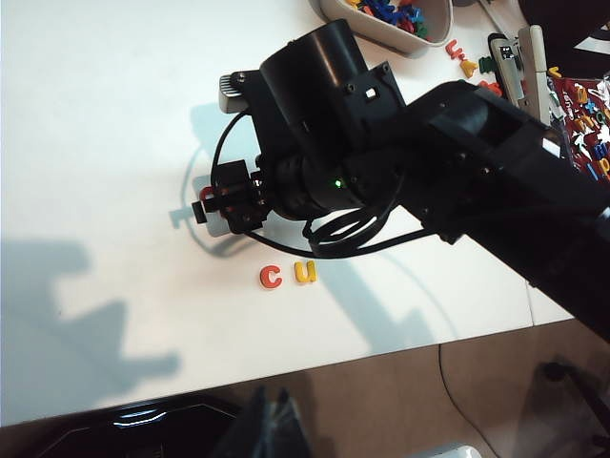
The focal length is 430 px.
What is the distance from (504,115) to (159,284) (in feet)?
1.060

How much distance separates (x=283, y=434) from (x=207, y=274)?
356mm

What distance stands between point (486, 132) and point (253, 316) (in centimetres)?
29.9

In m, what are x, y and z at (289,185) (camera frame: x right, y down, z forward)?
(-0.018, -0.034, 0.324)

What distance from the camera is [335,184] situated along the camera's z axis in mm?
272

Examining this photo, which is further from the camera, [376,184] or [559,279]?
[376,184]

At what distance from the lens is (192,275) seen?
41.9 centimetres

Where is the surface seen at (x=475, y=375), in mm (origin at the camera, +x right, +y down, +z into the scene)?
(556, 498, 1492)

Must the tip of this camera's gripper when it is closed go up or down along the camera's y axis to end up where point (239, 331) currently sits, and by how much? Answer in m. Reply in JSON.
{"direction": "down", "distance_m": 0.062}

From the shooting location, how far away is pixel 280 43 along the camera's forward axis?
51.0 centimetres

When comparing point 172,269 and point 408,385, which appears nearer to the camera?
point 172,269

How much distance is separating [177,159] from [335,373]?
3.264ft

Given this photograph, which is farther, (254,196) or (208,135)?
(208,135)

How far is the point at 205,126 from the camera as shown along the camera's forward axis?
45.2 cm

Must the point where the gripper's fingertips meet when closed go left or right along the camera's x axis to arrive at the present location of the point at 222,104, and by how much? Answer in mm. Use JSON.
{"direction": "left", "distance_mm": 65}

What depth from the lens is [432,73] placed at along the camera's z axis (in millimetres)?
607

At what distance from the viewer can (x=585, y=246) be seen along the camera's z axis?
0.182 m

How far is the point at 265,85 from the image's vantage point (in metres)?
0.346

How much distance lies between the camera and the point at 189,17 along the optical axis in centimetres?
46.6

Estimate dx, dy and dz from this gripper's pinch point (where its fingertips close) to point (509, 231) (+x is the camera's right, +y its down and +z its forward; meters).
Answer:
(0.098, -0.037, 0.103)

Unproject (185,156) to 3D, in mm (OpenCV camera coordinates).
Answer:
(-129, -74, 437)

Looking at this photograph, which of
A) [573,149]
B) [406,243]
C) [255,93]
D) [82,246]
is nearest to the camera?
[255,93]

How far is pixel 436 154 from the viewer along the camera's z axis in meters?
0.203

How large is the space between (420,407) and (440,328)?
0.971m

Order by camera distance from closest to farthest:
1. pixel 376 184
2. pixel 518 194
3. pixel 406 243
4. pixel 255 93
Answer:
pixel 518 194 → pixel 376 184 → pixel 255 93 → pixel 406 243

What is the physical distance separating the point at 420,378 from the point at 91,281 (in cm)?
122.8

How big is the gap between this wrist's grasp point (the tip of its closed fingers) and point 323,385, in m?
1.231
